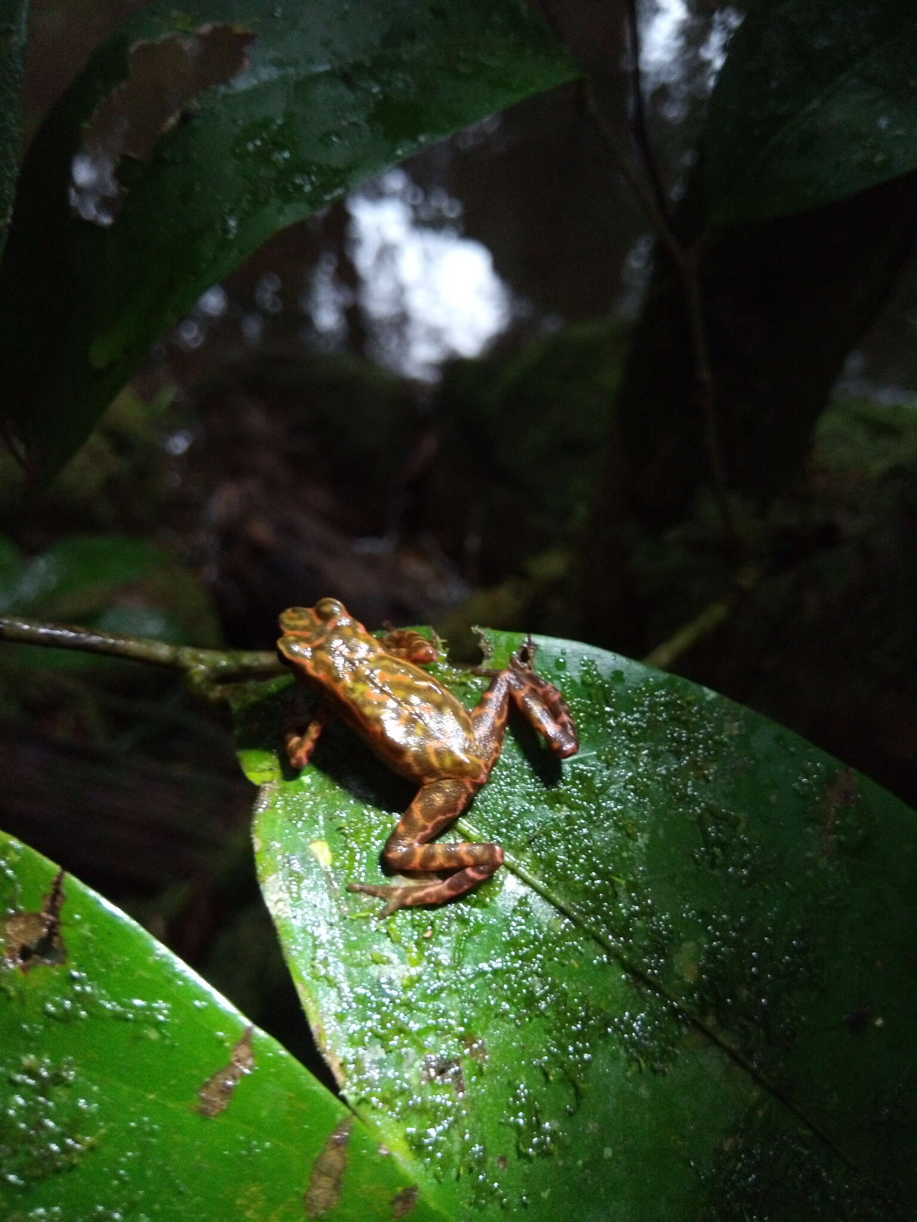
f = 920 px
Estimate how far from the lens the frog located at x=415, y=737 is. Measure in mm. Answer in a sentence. That's 108 millimeters.
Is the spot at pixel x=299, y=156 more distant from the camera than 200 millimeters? No
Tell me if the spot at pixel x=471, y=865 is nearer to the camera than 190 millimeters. Yes
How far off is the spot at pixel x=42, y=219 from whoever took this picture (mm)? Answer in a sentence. I'd estimate 108 millimeters.
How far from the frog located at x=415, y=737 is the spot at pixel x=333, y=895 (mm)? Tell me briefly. Approximately 20 millimeters.
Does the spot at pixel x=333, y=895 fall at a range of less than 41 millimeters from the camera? No
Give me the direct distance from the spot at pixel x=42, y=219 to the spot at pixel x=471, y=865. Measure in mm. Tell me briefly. roughly 89 millimeters
